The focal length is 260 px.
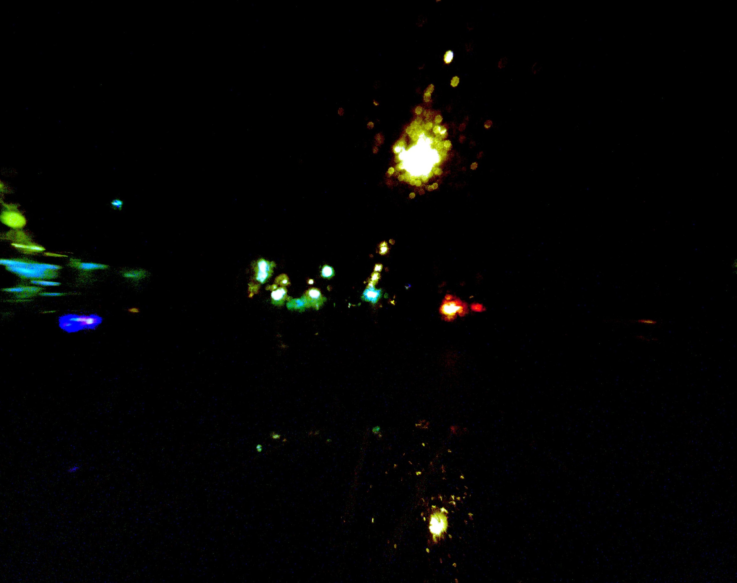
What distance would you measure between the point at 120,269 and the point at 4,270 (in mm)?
1536

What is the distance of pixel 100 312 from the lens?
5054 mm

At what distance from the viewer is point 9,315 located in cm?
377

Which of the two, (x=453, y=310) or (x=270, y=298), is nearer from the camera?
(x=453, y=310)

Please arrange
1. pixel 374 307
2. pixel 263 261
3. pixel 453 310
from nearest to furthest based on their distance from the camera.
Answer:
pixel 453 310, pixel 263 261, pixel 374 307

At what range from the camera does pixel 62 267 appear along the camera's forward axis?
409cm

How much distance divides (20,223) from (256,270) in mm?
18466

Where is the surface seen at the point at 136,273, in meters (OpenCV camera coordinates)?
(-5.04, -0.46, 5.58)

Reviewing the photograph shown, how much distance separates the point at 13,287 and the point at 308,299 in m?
19.8

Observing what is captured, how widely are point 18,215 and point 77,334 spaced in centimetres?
271

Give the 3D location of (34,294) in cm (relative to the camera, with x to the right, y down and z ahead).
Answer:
(-525, 0, 405)

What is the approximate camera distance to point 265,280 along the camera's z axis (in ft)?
56.8

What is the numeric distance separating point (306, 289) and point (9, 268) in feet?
66.3

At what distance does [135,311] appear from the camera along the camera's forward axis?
595 cm

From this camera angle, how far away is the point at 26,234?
3.45 meters

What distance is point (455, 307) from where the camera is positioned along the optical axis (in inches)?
326

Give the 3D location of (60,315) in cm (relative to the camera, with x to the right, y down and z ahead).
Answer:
(-507, 35, 424)

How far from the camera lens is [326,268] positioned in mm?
24989

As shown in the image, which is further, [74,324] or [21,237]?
[74,324]

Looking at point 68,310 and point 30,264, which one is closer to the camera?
point 30,264

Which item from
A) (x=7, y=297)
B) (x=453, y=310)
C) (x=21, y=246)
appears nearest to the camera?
(x=21, y=246)

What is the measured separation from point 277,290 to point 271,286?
4.48 meters

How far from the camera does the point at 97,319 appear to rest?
501 cm
